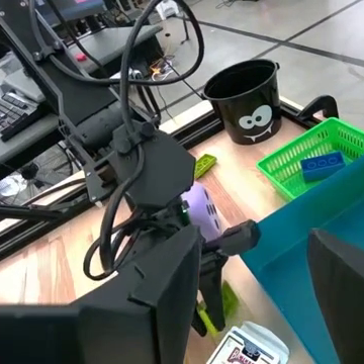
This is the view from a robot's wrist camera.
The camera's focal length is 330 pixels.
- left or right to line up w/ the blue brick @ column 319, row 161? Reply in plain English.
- For the blue brick @ column 319, row 161, it's right.
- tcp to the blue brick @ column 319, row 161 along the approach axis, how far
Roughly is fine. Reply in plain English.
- Around 37 centimetres forward.
